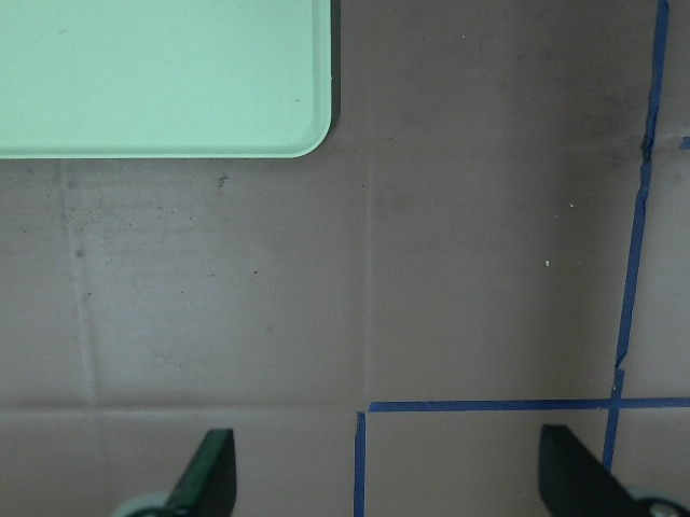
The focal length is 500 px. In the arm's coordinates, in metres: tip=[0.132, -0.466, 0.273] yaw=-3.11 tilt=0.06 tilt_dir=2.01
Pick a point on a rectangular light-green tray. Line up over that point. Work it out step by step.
Rectangular light-green tray: at (106, 78)
Spot straight below the gripper: (356, 279)
Offset right in the picture ≈ -0.190 m
Offset up in the picture ≈ 0.166 m
Picture right, in the arm's axes = (cos(yaw), sin(yaw)) = (cos(-3.11), sin(-3.11)) = (-1.000, -0.032)
Picture up, in the arm's axes = (-sin(yaw), cos(yaw)) = (0.032, -1.000)
Move = offset right × picture right + offset up × picture up = -0.190 × (-1.000, -0.032) + 0.166 × (0.032, -1.000) = (0.195, -0.160) m
Target = tip + move = (0.132, -0.466) + (0.195, -0.160) = (0.327, -0.626) m
Distance to move = √(0.195² + (-0.160)²) = 0.252 m
Lined up before moving (within 0.02 m)? 0.252 ≥ 0.02, so no
